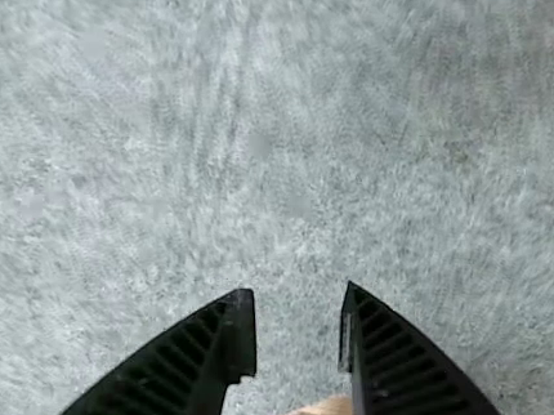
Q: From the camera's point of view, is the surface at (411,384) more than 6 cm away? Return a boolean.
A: True
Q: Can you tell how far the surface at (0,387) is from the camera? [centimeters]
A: Approx. 21.9 cm
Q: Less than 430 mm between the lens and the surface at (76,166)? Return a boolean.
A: True
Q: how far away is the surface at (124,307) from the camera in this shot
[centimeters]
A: Approx. 20.4 cm
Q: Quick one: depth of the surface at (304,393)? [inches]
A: Approx. 8.6 in
